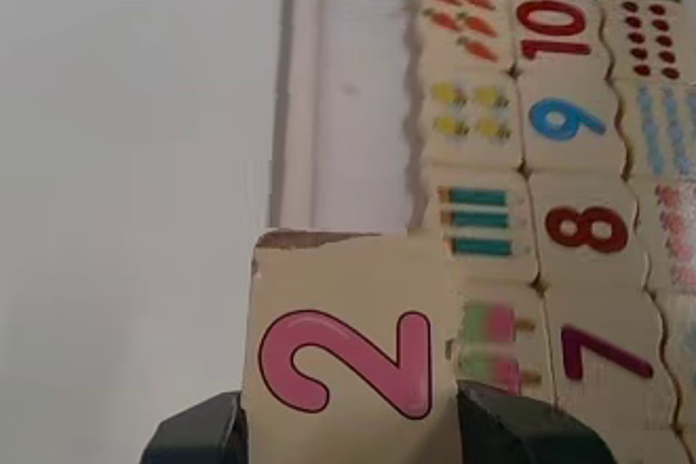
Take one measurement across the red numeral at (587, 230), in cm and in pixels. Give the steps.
Physical size ≈ 2.1 cm
Endpoints: (547, 230), (627, 230)
Size in pixels = 627 − 547 = 80 px
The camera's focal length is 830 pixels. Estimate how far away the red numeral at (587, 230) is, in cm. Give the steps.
Depth = focal length × physical size ÷ size in pixels = 830 × 2.1 ÷ 80 = 21.8 cm
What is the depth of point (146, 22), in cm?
24.8
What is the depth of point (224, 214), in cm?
21.7
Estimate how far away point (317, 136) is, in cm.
22.7
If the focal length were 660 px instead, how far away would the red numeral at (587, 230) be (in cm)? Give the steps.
Depth = focal length × physical size ÷ size in pixels = 660 × 2.1 ÷ 80 = 17.3 cm
